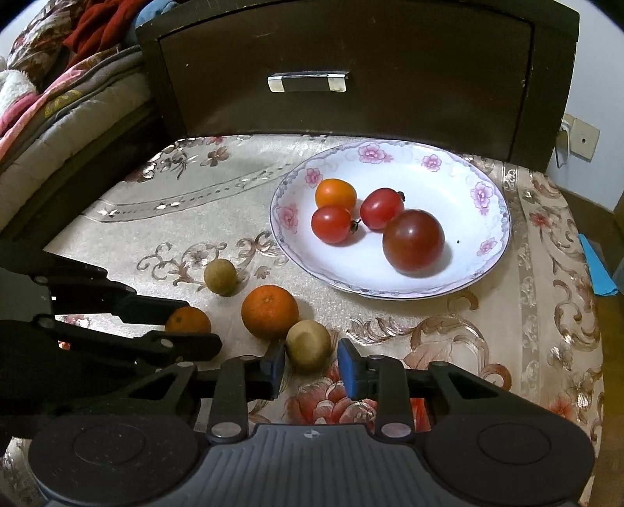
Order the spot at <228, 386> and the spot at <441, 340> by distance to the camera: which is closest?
spot at <228, 386>

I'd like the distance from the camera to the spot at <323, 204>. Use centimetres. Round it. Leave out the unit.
21

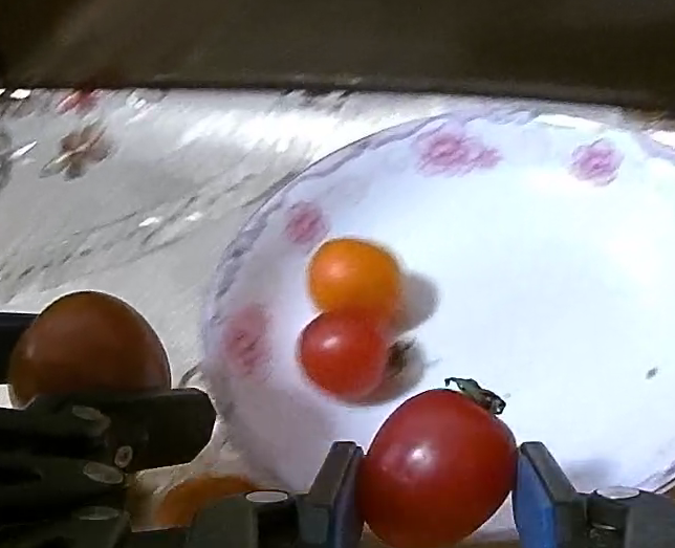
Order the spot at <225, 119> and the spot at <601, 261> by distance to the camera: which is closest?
spot at <601, 261>

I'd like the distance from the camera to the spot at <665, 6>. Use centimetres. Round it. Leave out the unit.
27

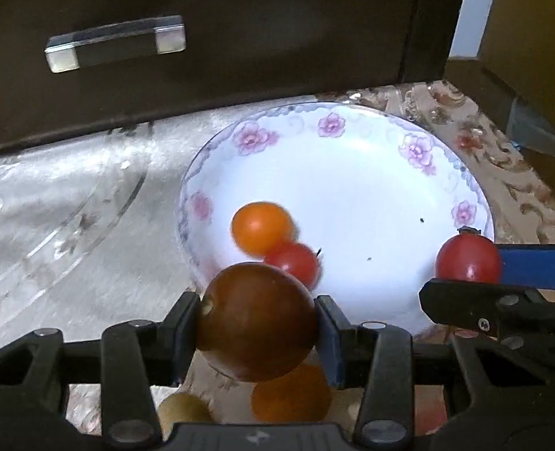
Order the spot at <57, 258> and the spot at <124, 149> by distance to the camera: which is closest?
spot at <57, 258>

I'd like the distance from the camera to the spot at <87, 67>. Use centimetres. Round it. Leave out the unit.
25

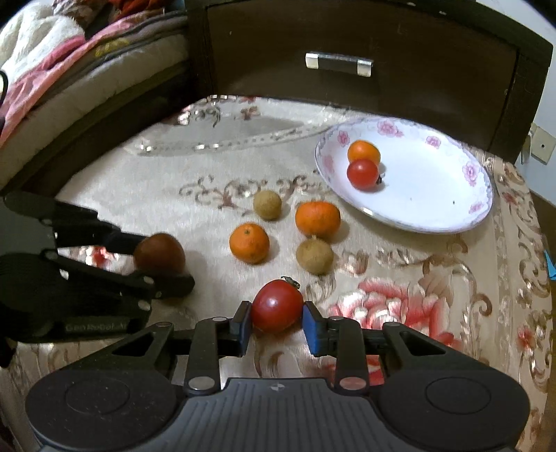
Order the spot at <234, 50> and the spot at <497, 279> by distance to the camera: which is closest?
spot at <497, 279>

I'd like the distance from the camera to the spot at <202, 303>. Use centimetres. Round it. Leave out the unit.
18

